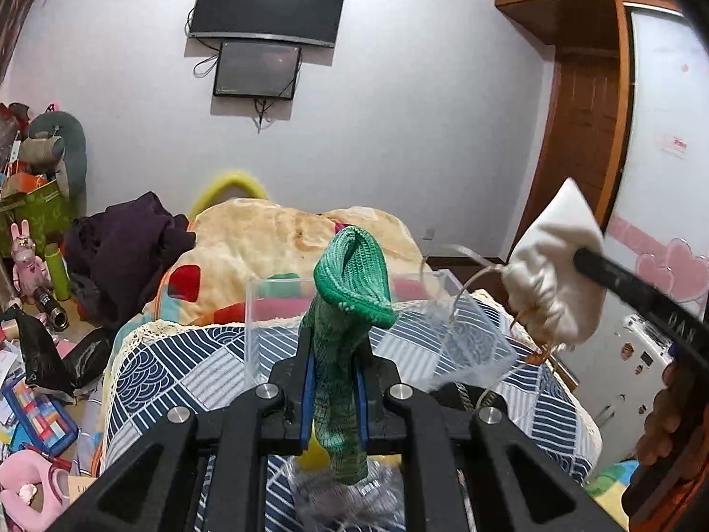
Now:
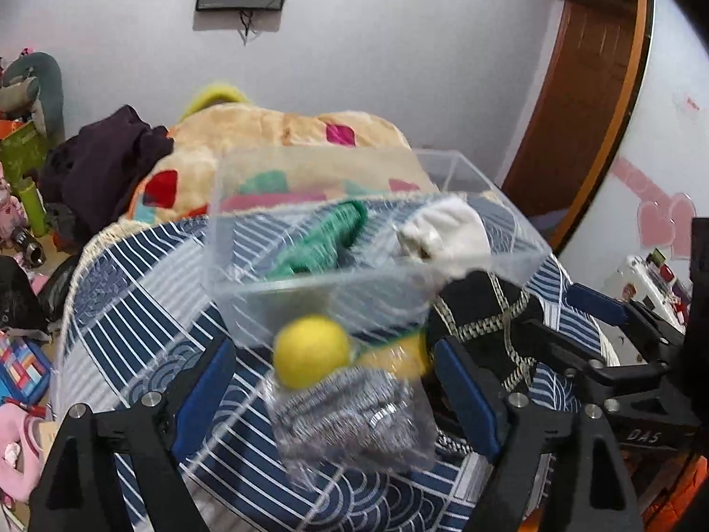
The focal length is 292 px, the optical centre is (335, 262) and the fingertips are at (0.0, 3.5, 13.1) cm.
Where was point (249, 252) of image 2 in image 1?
[271, 362]
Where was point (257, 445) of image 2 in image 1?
[280, 508]
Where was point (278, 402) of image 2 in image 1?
[298, 478]
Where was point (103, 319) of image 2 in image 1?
[150, 407]
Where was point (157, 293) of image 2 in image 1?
[197, 392]
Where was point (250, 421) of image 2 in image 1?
[275, 491]
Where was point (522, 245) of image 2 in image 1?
[501, 349]
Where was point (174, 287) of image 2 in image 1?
[212, 389]
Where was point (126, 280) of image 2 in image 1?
[168, 377]
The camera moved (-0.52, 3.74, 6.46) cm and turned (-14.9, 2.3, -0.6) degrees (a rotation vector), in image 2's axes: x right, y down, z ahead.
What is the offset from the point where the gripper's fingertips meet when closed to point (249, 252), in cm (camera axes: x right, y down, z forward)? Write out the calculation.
Same point in image 1: (271, 362)
Lens distortion: too large to triangulate
Depth by eye ≈ 25.3 cm
Right of the camera ≈ -7.8 cm
Down from the camera ≈ -0.9 cm
From the fingertips = (right, down, depth) − fingertips = (-7.8, -0.9, 25.3) − (0.0, 3.5, 13.1) = (-7.8, -4.4, 12.2) cm
Is that point where the fingertips would close? no
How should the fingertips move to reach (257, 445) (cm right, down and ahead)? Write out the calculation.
Same point in image 1: (280, 508)
Lens distortion: too large to triangulate
Depth by eye ≈ 14.8 cm
Right of the camera ≈ -4.8 cm
Down from the camera ≈ 11.2 cm
From the fingertips = (right, down, depth) − fingertips = (-4.8, 11.2, 14.8) − (0.0, 3.5, 13.1) = (-4.8, 7.7, 1.7) cm
Is that point where the fingertips would close? no
